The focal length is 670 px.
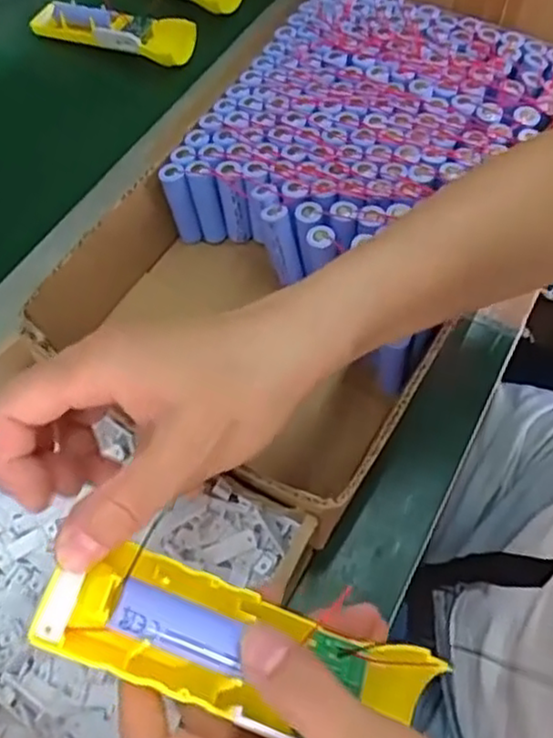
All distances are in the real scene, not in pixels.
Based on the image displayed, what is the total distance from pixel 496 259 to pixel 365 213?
135 millimetres

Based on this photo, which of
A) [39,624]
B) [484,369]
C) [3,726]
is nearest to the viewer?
[39,624]

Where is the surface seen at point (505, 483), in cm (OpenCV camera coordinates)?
(18.8, 9.1, 58.2)

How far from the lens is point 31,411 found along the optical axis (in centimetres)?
25.3

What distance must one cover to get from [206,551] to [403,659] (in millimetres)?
118

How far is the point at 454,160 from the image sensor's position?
454mm

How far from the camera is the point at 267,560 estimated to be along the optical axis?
1.196 ft

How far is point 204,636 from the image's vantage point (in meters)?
0.253

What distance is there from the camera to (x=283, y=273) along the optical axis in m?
0.459

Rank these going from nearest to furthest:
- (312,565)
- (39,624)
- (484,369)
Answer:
(39,624)
(312,565)
(484,369)

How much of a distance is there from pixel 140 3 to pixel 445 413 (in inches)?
20.43

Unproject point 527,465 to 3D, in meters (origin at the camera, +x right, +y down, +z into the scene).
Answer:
(0.208, 0.077, 0.585)

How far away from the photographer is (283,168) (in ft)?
1.477

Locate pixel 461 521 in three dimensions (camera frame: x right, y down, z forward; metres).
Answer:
(0.151, 0.122, 0.582)

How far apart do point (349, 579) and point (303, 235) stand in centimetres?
20.9

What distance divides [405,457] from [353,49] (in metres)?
0.305

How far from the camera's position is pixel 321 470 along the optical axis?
1.514 ft

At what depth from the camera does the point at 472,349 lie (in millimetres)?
471

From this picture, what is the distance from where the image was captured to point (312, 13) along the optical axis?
1.681 ft

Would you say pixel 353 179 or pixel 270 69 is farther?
pixel 270 69

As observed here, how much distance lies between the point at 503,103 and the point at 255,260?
0.212 metres

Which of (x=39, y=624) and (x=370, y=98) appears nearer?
(x=39, y=624)

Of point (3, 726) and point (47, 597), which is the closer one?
point (47, 597)
